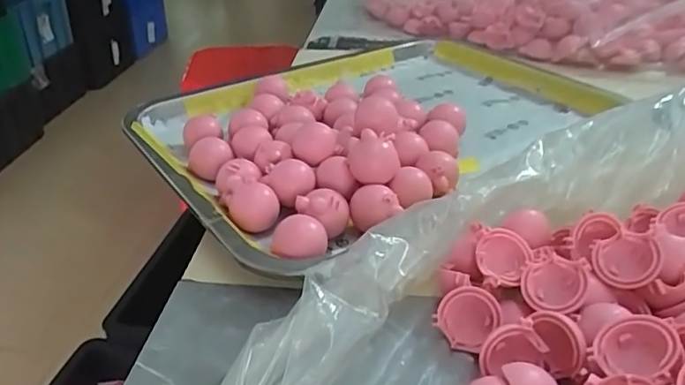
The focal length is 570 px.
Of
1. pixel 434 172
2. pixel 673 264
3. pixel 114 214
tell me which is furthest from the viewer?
pixel 114 214

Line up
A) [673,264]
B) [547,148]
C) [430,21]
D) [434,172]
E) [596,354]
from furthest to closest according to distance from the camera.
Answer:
[430,21], [434,172], [547,148], [673,264], [596,354]

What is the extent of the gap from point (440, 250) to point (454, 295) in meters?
0.028

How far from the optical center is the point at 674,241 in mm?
270

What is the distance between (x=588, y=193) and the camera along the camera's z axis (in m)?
0.316

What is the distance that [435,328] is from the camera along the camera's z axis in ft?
0.884

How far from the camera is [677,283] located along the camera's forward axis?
262mm

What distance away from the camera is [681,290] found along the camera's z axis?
0.261m

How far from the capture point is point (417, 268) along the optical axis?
0.280m

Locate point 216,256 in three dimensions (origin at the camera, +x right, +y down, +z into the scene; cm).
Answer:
(-6.9, 3.5, 31.1)

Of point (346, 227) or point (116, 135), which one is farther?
point (116, 135)

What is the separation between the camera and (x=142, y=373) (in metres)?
0.254

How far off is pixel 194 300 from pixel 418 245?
120mm

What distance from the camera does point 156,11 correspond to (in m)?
2.521

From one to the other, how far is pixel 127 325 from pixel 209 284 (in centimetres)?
72.4

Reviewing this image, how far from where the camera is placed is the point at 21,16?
184.5 cm

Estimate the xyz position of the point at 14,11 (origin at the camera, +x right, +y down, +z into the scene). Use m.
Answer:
(-1.056, -0.581, 1.825)

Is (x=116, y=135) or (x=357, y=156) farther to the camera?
(x=116, y=135)

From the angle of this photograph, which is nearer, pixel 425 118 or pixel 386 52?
pixel 425 118

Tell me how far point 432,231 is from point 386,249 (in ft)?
0.091

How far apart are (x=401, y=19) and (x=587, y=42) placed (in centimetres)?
22.3

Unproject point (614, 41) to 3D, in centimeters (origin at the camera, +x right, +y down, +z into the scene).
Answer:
(28.3, -15.7, 59.0)

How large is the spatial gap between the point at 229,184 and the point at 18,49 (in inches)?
71.66
